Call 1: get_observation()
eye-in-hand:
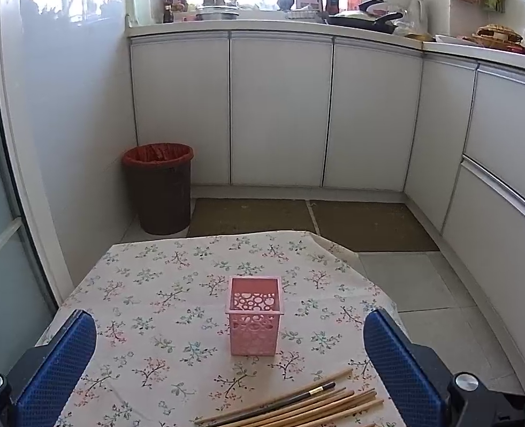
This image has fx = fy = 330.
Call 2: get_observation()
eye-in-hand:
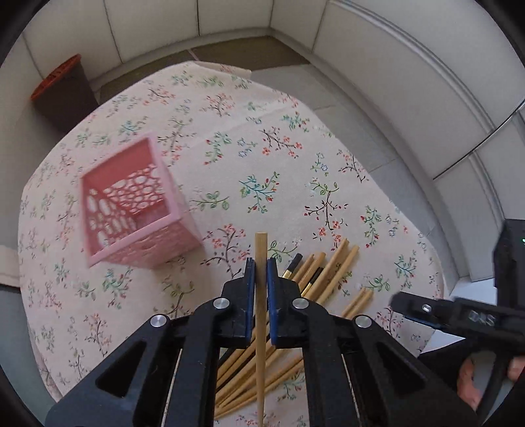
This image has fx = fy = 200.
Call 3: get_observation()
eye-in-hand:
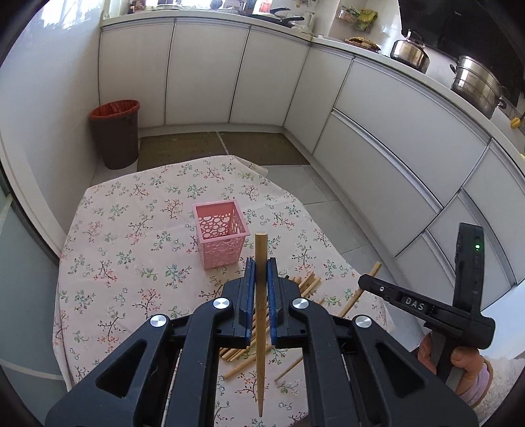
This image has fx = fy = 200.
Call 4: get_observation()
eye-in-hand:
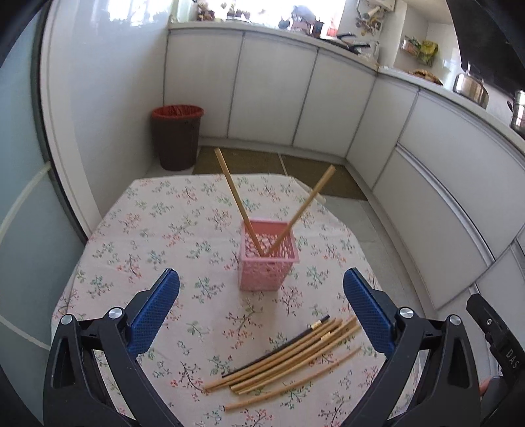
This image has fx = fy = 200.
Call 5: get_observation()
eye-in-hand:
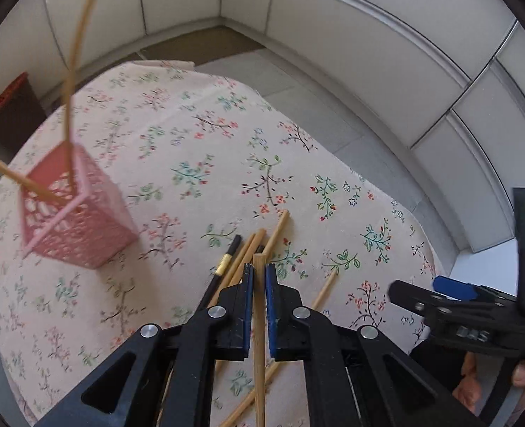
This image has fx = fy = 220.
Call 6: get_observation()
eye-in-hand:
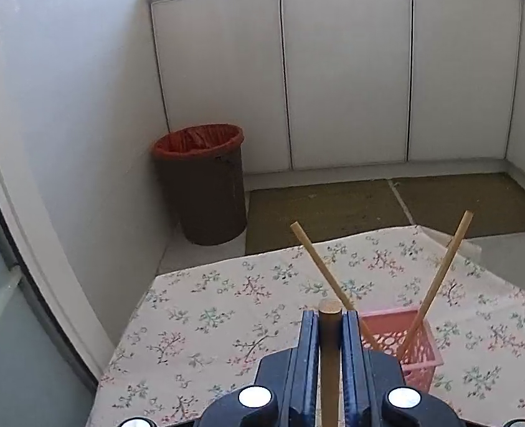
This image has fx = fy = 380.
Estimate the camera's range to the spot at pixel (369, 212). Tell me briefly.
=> Approximately 1176 millimeters.
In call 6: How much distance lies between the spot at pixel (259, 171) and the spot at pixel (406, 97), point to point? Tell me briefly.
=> The distance is about 555 millimeters.
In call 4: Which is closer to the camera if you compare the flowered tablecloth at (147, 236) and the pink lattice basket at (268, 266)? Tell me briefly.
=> The pink lattice basket is closer to the camera.
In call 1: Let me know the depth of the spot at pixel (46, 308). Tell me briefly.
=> The camera is 515 millimeters from the spot at pixel (46, 308).
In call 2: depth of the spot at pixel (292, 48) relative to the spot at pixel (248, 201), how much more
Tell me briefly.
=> 613 millimeters behind.
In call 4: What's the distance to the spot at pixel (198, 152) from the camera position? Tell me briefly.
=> I'd estimate 1133 millimeters.
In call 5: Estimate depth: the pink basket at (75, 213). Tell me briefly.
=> Approximately 98 millimeters.
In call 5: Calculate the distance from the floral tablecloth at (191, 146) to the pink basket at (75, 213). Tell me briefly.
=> About 161 millimeters, straight-line.
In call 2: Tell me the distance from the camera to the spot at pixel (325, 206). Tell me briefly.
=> About 226 millimeters.
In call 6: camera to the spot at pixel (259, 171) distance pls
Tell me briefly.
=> It's roughly 1325 millimeters from the lens.
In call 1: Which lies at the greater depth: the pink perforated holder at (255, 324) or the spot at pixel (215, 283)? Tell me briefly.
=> The spot at pixel (215, 283) is the more distant one.
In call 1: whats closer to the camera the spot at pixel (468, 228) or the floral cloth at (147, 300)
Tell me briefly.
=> The floral cloth at (147, 300) is closer to the camera.
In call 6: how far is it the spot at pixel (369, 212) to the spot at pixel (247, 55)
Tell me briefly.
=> ~622 millimeters
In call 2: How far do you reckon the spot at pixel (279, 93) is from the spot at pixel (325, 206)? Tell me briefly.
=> Estimated: 204 millimeters.
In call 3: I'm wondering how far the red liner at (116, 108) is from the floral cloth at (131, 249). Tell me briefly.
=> approx 884 millimeters
